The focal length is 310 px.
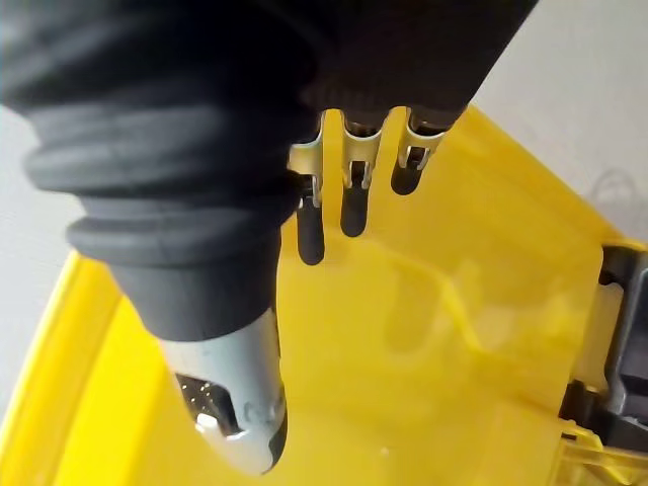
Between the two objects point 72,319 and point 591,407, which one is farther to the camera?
point 591,407

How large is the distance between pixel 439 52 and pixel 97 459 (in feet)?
0.568

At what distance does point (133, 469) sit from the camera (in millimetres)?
124

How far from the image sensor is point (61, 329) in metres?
0.108

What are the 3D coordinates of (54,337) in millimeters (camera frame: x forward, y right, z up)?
(106, -90, -29)

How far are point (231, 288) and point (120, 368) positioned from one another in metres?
0.101

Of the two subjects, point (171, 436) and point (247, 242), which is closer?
point (247, 242)

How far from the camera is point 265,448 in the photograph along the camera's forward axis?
0.069 meters

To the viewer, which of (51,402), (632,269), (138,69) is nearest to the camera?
(138,69)

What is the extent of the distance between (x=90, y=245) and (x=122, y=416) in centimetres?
10.4

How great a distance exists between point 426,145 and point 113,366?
0.148 metres

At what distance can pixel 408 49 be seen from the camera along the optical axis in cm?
6.1

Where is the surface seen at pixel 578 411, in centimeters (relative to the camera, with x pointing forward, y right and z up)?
(21.9, 19.3, -11.6)

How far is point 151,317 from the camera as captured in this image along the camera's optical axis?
0.167 ft

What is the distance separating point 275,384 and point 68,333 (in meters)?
0.092

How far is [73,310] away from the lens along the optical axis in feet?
0.377

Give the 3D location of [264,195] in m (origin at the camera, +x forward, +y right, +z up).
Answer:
(0.051, -0.008, 0.010)

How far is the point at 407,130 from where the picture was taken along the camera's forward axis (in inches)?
4.48

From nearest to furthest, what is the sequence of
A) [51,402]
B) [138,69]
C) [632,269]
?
[138,69] → [51,402] → [632,269]

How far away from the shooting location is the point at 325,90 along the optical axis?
0.065 m

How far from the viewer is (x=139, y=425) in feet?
0.404

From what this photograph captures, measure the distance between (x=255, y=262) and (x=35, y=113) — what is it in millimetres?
39

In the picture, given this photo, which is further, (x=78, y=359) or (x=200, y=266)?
(x=78, y=359)
